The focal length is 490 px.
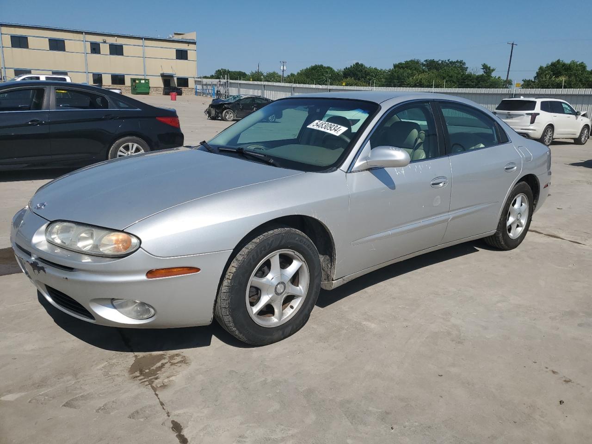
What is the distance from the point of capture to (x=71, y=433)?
87.0 inches

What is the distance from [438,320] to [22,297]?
3.00 m

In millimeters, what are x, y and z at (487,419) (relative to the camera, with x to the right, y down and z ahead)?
(945, 977, 2430)

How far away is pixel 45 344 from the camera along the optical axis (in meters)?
2.96

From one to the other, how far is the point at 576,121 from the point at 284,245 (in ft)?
55.9

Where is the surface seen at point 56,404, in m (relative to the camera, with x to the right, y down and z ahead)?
(-1.17, 0.90, 2.41)

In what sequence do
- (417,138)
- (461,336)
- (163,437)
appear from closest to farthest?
(163,437), (461,336), (417,138)

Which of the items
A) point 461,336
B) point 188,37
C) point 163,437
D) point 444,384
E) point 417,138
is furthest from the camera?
point 188,37

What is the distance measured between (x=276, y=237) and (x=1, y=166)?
19.0 ft

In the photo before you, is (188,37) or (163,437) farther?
(188,37)

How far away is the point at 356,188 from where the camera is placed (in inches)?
128

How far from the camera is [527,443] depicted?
7.49ft

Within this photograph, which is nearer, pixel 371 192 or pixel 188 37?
pixel 371 192

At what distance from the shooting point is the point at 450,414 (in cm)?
246

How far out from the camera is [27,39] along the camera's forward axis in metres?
55.3

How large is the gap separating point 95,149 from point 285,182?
544cm

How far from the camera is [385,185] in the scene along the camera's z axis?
341 centimetres

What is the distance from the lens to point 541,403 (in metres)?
2.57

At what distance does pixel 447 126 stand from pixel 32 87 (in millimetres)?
6018

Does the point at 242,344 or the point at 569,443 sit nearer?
the point at 569,443

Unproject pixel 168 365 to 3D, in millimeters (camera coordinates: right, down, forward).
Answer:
(-728, 814, 2799)

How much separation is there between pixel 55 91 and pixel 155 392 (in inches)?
242

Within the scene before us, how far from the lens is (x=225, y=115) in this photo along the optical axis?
23375 millimetres
